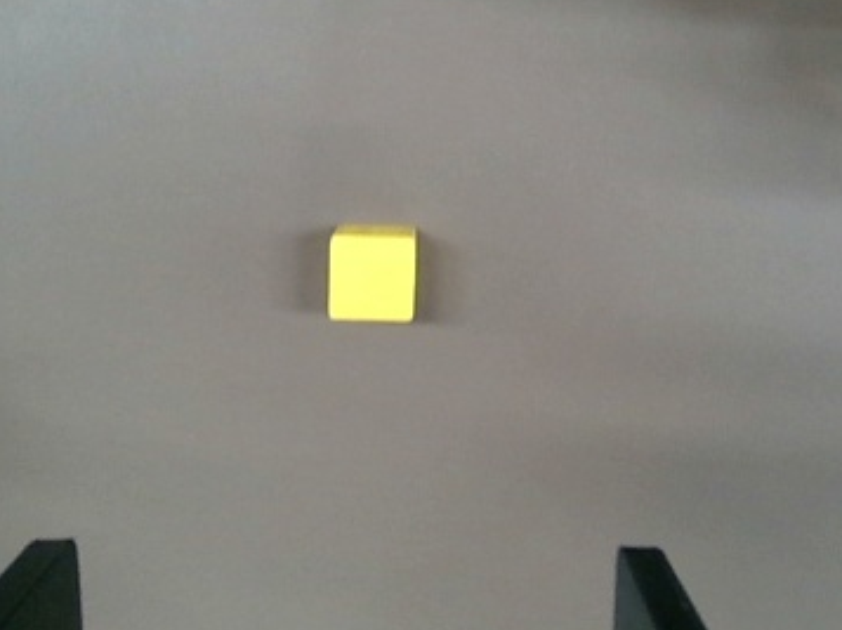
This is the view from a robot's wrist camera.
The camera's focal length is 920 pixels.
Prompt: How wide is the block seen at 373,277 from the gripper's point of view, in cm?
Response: About 5.4 cm.

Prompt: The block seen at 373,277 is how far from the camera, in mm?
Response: About 528 mm.

